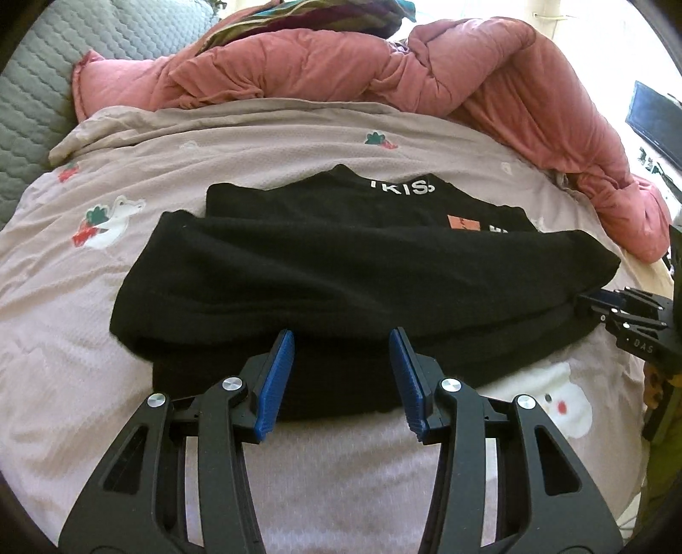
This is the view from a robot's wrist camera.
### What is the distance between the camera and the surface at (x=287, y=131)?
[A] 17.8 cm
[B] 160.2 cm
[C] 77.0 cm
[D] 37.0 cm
D

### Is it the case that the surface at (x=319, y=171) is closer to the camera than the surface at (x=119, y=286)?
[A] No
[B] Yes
A

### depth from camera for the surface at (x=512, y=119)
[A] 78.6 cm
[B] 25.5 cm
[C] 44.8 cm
C

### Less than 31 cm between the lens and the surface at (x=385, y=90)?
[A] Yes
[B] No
B

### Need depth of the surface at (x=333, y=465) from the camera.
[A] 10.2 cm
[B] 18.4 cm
A

